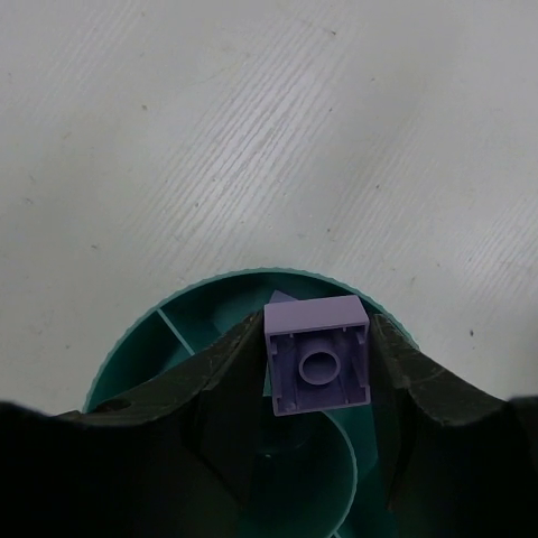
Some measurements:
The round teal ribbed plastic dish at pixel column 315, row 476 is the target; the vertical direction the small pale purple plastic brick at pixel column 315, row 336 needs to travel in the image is down.
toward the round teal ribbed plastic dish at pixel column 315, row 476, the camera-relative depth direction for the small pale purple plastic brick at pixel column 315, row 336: farther
